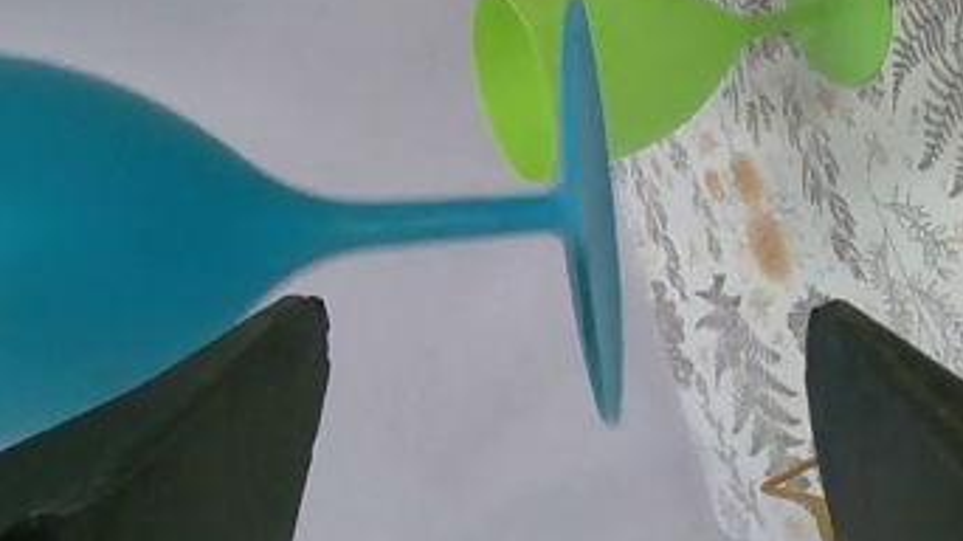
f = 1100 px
<question>fingertips to the green plastic goblet at (668, 46), forward component along the tool axis only? Roughly is fine.</question>
<answer>236 millimetres in the pointing direction.</answer>
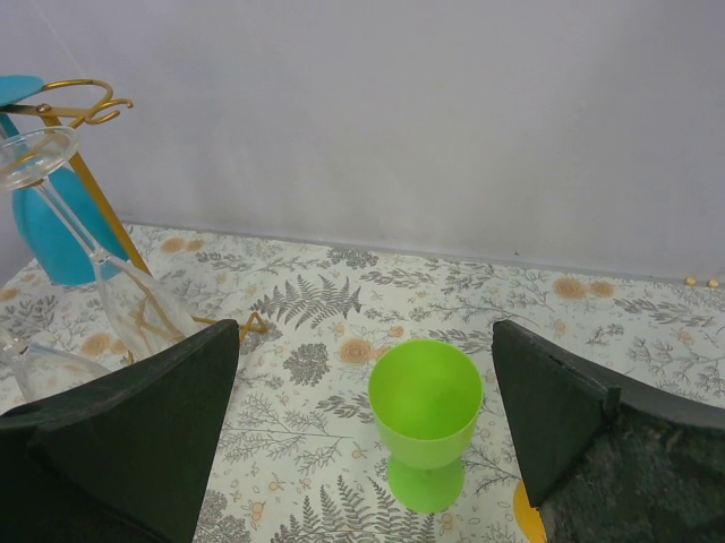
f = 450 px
<question>fingertips to the green plastic goblet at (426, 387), forward component along the tool axis only? Roughly is fine.</question>
<answer>85 millimetres in the pointing direction.</answer>
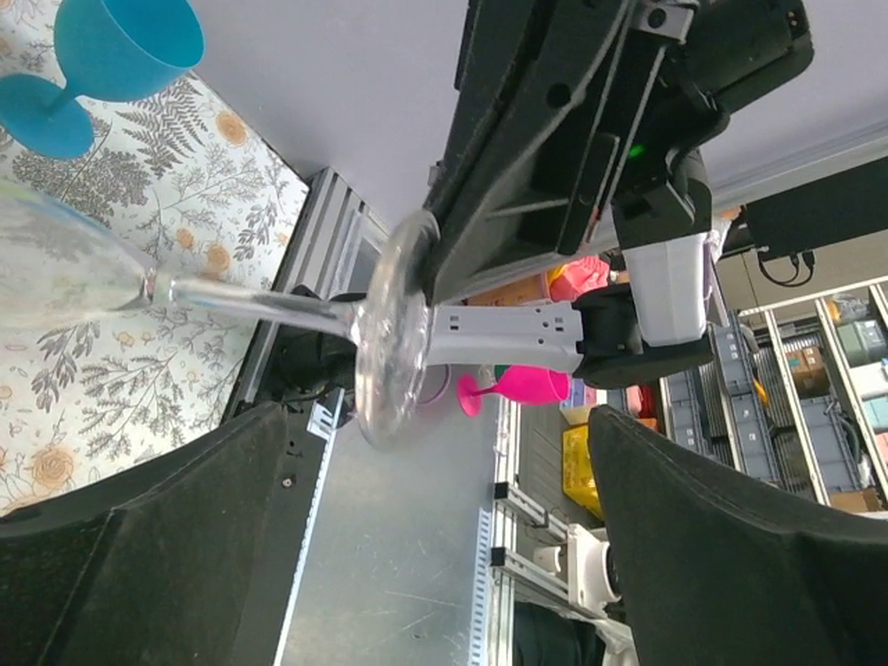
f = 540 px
<question>fingertips to the blue goblet at (121, 49), forward component along the tool axis only? Roughly is fine.</question>
<answer>304 millimetres in the pointing direction.</answer>
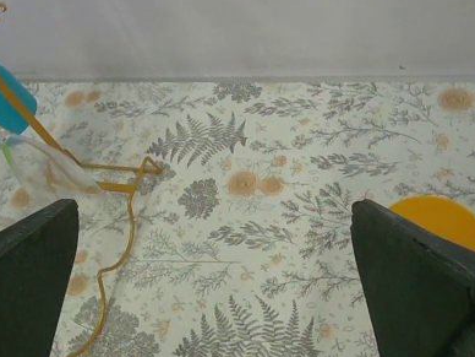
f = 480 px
<question>fingertips to the orange bowl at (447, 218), forward component along the tool axis only? Roughly is fine.</question>
<answer>114 millimetres in the pointing direction.</answer>
